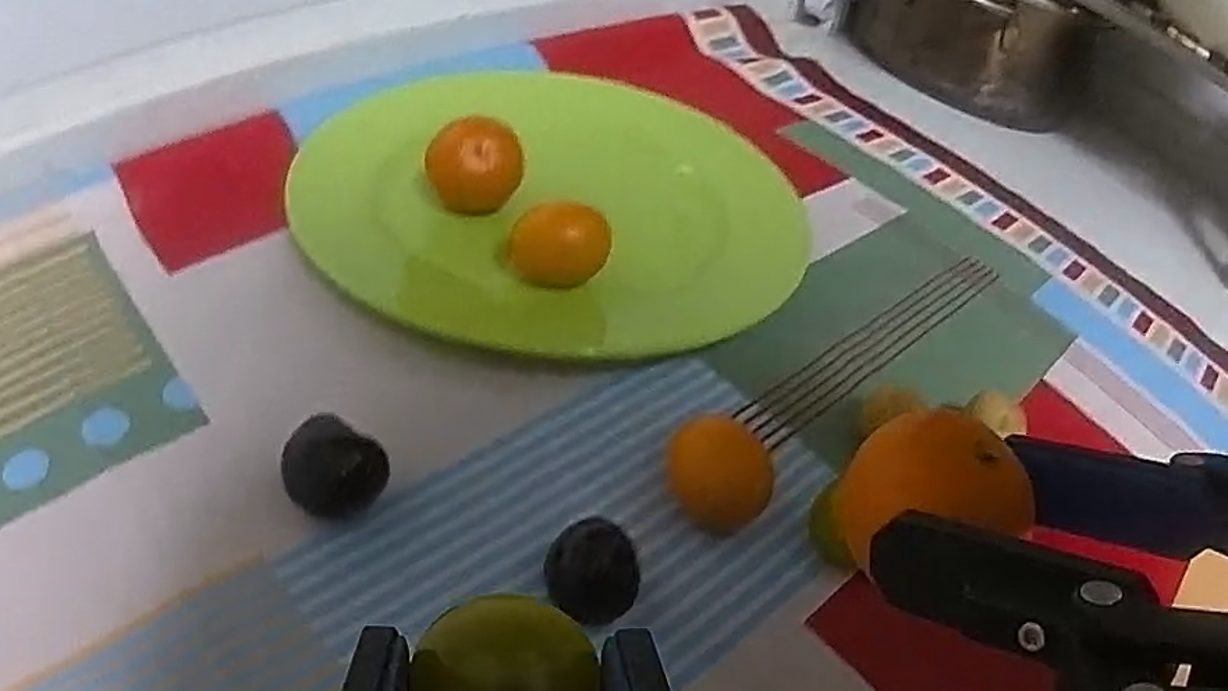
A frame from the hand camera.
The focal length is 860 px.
<question>Which is more compact in actual size, the steel pot @ x=966, y=27 or the small orange @ x=719, y=461?
[A] the small orange [B] the steel pot</question>
<answer>[A] the small orange</answer>
<question>Pretend the robot grabs the green plate @ x=710, y=234 and brings it to the green fruit @ x=501, y=669. Does the gripper carry it left or right in the frame?
[A] right [B] left</question>
<answer>[B] left</answer>
<question>Which way, left or right, should the small orange @ x=719, y=461 be dragged across the image to reach the steel pot @ x=966, y=27?
[A] right [B] left</question>
<answer>[A] right</answer>
<question>width of the smaller orange @ x=556, y=247 more than 9 centimeters?
[A] No [B] Yes</question>
<answer>[A] No</answer>
<question>To get to the smaller orange @ x=556, y=247, what vertical direction in the photo does the steel pot @ x=966, y=27 need to move in?
[A] up [B] down</question>
<answer>[B] down</answer>
<question>In the camera image, is the small orange @ x=719, y=461 up or down from the green fruit @ x=501, y=669?
[A] down [B] up</question>
<answer>[B] up</answer>
<question>where is the smaller orange @ x=556, y=247 relative to the green plate @ x=710, y=234 in camera left/right, up/down, forward/back terms?
[A] left by 7 centimeters, down by 2 centimeters and back by 4 centimeters [B] right by 7 centimeters, down by 2 centimeters and back by 4 centimeters</question>
<answer>[A] left by 7 centimeters, down by 2 centimeters and back by 4 centimeters</answer>
